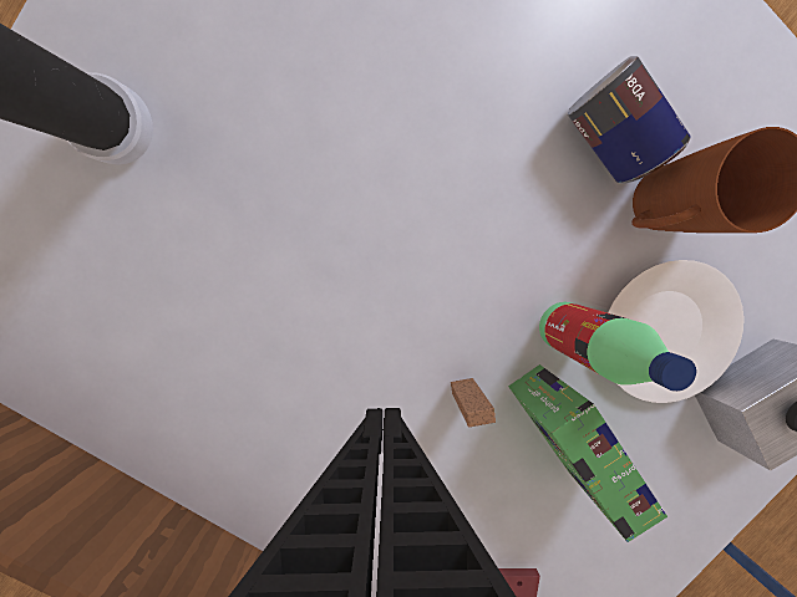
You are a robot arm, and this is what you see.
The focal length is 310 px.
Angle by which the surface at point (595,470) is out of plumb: 90°
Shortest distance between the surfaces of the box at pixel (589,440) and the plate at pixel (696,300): 0.07 metres
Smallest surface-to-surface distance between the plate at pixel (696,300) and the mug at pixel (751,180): 0.04 metres
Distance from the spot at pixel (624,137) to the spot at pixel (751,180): 0.15 metres
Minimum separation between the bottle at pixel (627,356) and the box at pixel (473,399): 0.11 metres
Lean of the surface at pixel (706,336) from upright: 70°
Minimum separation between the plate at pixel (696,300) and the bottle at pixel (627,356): 0.01 metres
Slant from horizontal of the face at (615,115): 43°
